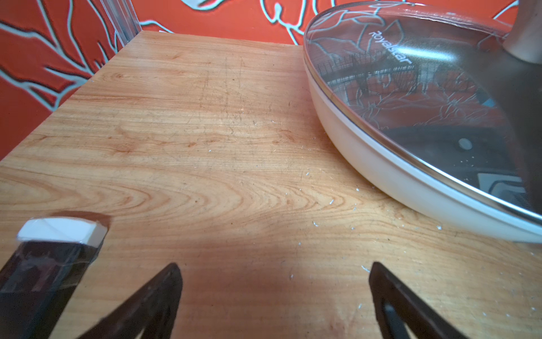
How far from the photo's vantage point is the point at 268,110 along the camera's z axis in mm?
260

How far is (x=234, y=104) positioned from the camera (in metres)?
0.263

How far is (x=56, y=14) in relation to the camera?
27.4 centimetres

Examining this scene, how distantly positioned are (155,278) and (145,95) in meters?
0.263

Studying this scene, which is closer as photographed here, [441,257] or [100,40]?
[441,257]

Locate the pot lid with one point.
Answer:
(425, 88)

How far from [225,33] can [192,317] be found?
45.0cm

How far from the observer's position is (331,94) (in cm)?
13.2

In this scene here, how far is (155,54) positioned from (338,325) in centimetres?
43.1

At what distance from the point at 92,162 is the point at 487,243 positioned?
0.386 meters

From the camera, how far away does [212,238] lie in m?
0.158

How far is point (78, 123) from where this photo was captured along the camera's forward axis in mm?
225

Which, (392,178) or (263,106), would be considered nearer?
(392,178)

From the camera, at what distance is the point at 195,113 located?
0.247m

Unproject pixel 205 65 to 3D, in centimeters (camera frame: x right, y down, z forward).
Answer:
(-11.5, -15.5, 31.9)

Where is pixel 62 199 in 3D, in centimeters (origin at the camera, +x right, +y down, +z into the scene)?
(-18.9, 3.0, 16.9)

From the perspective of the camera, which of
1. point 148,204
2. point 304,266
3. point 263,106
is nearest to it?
point 304,266

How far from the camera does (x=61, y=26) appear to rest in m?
0.281
